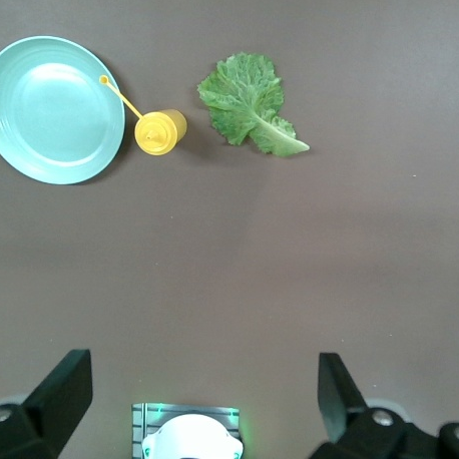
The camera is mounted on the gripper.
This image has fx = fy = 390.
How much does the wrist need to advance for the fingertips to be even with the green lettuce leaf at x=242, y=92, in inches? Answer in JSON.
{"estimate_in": 15.7}
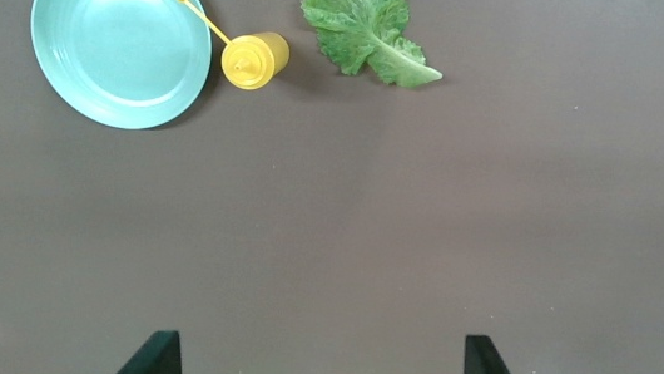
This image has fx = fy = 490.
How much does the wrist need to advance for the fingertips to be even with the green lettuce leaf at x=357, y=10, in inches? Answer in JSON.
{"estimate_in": 15.7}
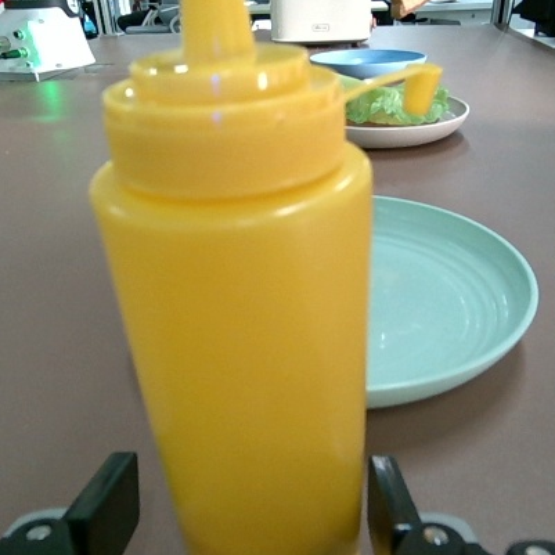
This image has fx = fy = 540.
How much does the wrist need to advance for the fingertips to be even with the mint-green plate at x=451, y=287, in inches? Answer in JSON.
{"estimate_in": 5.3}
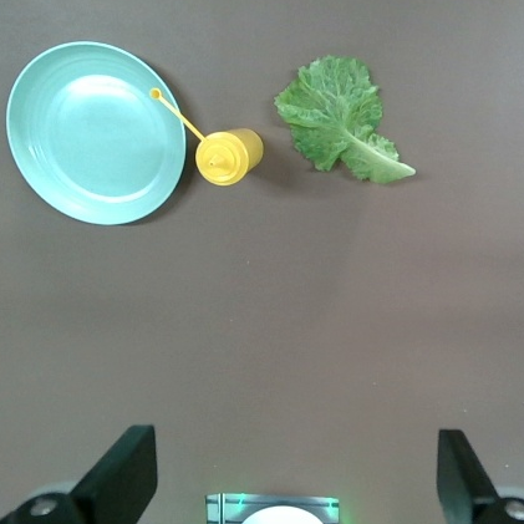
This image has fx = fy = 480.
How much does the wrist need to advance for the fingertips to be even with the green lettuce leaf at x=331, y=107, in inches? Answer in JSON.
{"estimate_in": 15.7}
